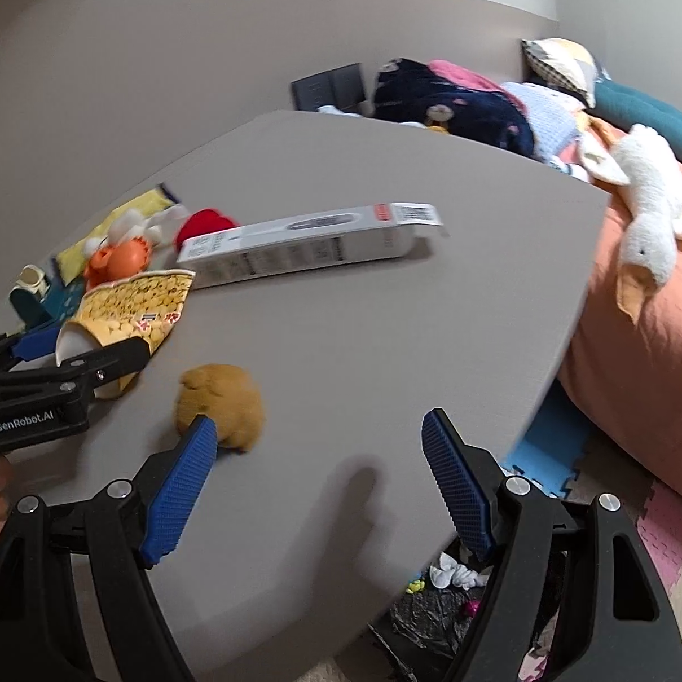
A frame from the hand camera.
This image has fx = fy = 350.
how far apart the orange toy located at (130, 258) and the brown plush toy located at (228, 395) 16.6 cm
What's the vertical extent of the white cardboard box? 2.7 cm
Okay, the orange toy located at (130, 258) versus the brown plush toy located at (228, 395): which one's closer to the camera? the brown plush toy
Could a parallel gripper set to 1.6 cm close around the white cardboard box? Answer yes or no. no
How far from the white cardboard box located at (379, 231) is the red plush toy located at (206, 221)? 13.3 cm
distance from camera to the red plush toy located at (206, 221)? 24.2 cm
